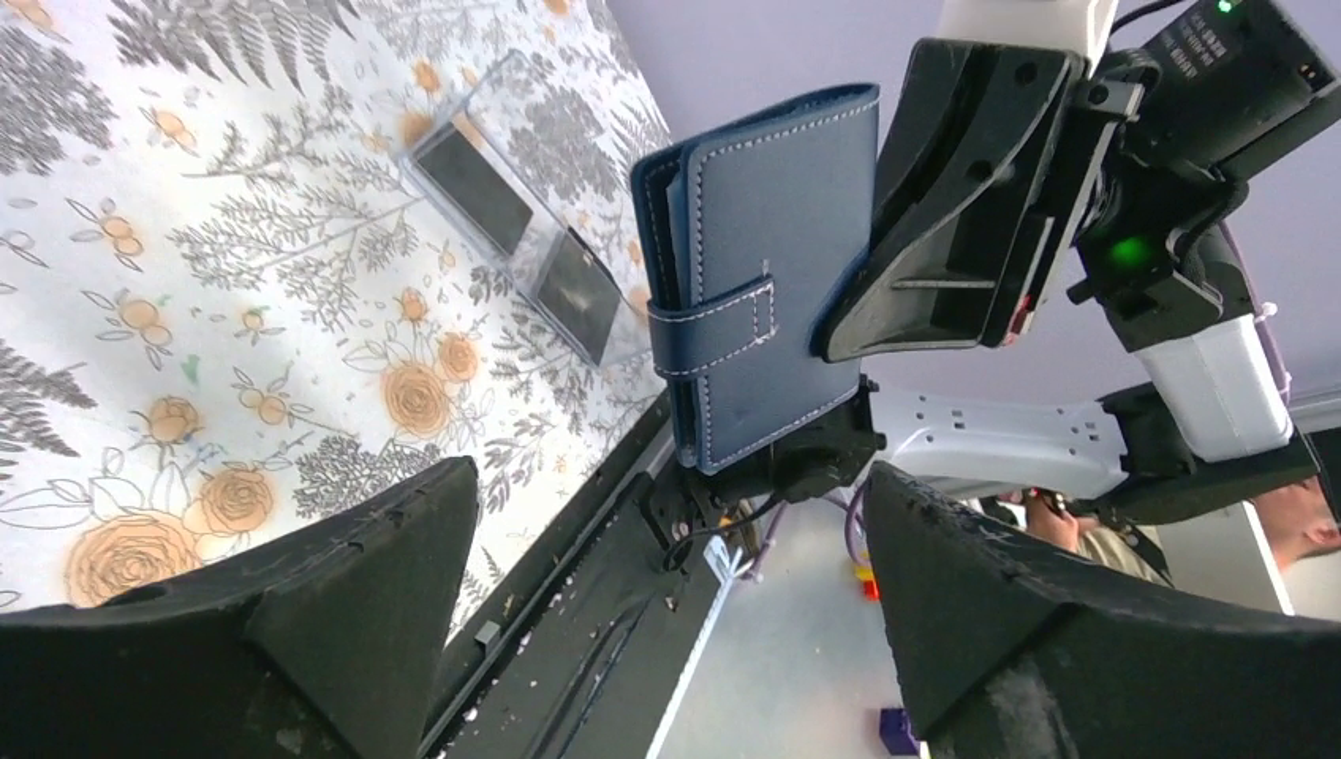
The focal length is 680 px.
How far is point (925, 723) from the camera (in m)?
0.109
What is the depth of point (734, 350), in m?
0.193
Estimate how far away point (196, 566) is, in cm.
25.7
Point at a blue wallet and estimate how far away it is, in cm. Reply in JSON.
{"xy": [756, 193], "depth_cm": 17.2}
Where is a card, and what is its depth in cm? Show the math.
Location: (454, 165)
Edges: (433, 142), (521, 237)
Size in pixels = √((521 - 433)² + (237 - 142)²) = 129 px
Physical size ≈ 8.1 cm
Distance = focal length · physical size / size in pixels = 680 · 8.1 / 129 = 42.7 cm
